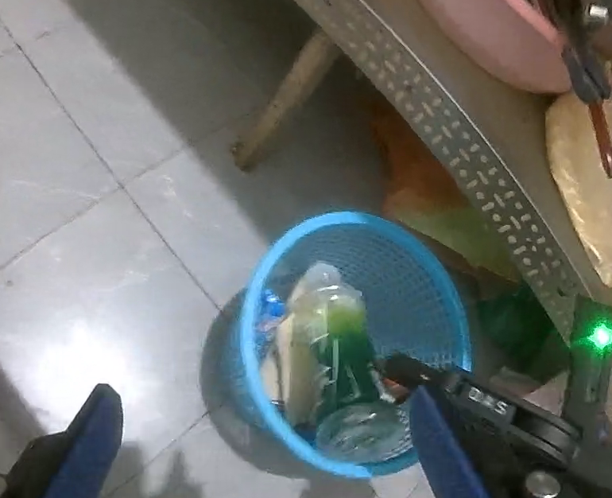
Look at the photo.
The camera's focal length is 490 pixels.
How far apart, point to point, are the surface at column 208, row 46 and the surface at column 29, row 359? (in inches)
Measured in 3D, the distance from the surface at column 208, row 46 to the surface at column 29, row 359 is 21.8 inches.
How far from the camera would you say the surface at column 485, row 443 is? (in inches)
Relative to the camera, the surface at column 485, row 443 sits at a depth of 3.4 inches.
checking depth order, the surface at column 208, row 46 or the surface at column 15, row 494 nearer the camera?
Of the surface at column 15, row 494 and the surface at column 208, row 46, the one nearer the lens is the surface at column 15, row 494.
How much extra depth does the surface at column 299, row 197 have over the surface at column 29, row 359? (in inches)
From the camera, the surface at column 299, row 197 is more distant than the surface at column 29, row 359 by 8.9 inches.
